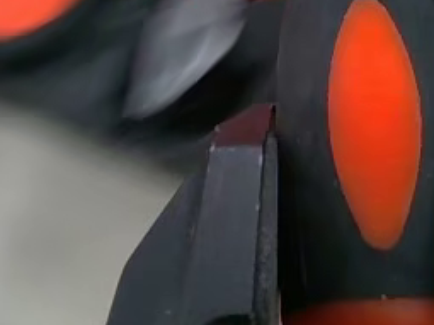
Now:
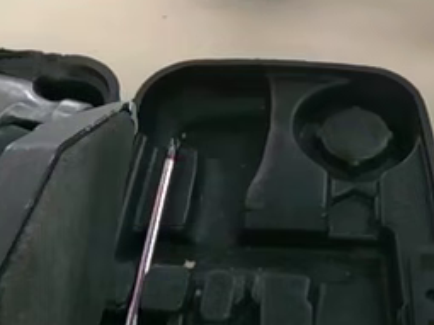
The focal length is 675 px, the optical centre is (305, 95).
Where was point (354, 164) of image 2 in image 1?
out of view
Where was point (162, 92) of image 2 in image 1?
out of view
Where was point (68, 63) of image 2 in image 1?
out of view
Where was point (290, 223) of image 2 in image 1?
out of view
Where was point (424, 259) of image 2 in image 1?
out of view
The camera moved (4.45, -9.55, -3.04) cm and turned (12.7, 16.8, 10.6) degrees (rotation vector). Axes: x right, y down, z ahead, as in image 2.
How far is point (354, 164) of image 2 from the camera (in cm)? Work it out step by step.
Same point in image 1: out of view, so can't triangulate
Estimated depth ≈ 30.3 cm
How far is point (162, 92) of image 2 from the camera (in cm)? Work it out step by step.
Same point in image 1: out of view, so can't triangulate
Estimated depth ≈ 33.0 cm
